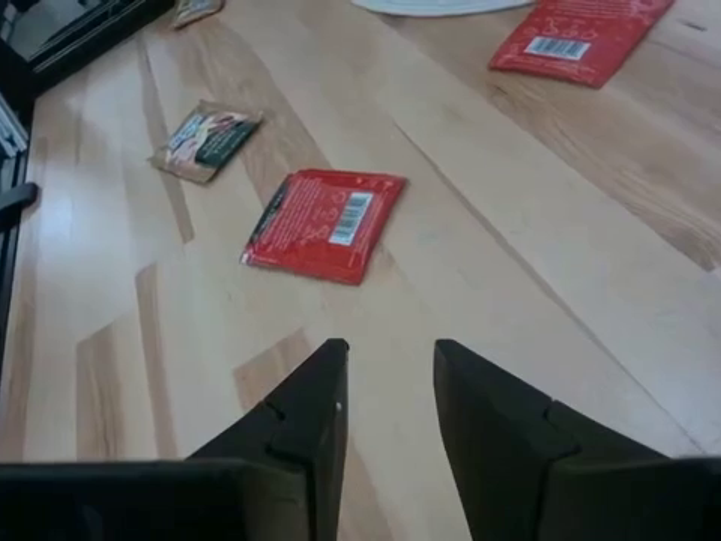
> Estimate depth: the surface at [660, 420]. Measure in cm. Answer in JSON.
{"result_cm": 15.1}
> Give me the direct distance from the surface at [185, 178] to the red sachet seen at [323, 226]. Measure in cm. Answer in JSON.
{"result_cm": 13.5}
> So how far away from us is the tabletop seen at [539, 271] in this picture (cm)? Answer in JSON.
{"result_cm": 19.4}
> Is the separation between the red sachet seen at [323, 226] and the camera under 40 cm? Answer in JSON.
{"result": true}
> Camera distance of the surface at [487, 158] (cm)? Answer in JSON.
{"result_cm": 23.7}
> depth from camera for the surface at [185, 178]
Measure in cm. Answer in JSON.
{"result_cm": 32.4}
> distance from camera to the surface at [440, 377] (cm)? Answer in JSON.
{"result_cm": 9.8}
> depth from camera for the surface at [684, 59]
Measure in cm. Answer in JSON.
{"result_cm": 22.7}
